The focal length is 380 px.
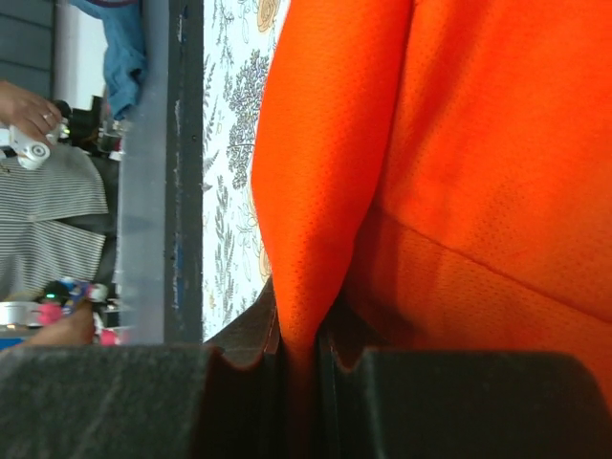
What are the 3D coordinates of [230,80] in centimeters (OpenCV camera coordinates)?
(-5.2, -10.6, 25.9)

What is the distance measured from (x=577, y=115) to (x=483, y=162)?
0.064 ft

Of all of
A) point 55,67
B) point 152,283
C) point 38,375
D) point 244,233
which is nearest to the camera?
point 38,375

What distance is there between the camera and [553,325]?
8.0 cm

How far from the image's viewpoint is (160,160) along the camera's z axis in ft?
1.450

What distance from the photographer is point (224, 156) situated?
266mm

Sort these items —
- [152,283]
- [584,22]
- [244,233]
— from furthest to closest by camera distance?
1. [152,283]
2. [244,233]
3. [584,22]

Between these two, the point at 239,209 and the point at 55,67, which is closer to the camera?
the point at 239,209

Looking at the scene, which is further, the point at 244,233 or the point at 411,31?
the point at 244,233

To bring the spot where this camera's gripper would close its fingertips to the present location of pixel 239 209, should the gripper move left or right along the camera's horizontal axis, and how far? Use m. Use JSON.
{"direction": "left", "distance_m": 0.041}

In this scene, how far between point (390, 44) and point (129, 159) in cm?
66.4

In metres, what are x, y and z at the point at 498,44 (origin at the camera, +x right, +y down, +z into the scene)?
(0.043, -0.043, 0.084)

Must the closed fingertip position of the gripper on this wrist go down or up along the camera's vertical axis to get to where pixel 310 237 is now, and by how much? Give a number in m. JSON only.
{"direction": "up", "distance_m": 0.018}

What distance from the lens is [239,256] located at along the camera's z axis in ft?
0.782

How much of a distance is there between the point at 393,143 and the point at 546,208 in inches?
1.47

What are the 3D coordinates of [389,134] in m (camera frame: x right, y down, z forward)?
(0.021, -0.025, 0.094)

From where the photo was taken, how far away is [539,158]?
0.080 meters

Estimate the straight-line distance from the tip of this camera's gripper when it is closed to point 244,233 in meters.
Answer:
0.093

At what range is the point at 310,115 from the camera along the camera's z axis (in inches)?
3.40

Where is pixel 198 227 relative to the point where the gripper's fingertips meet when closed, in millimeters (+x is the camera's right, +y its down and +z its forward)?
(-88, -25, 161)

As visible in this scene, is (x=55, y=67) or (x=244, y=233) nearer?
(x=244, y=233)

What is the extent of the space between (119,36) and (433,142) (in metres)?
0.639

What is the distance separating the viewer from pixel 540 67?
0.262ft

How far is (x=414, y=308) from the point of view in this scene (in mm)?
101

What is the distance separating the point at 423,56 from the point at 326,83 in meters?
0.024

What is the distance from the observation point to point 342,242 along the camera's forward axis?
0.300ft

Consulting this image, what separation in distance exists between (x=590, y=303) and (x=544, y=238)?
15 mm
